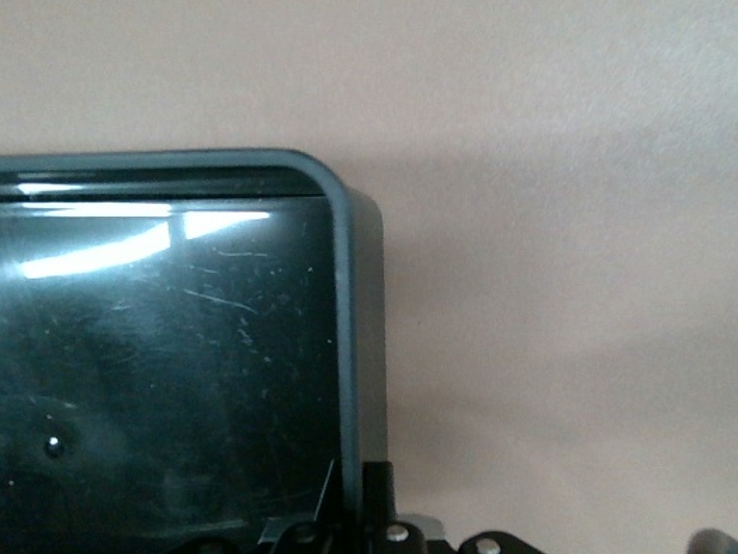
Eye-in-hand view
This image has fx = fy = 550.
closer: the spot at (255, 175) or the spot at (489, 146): The spot at (255, 175)
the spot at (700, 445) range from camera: 213mm
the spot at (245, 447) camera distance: 228mm
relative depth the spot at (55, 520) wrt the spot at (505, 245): 32mm
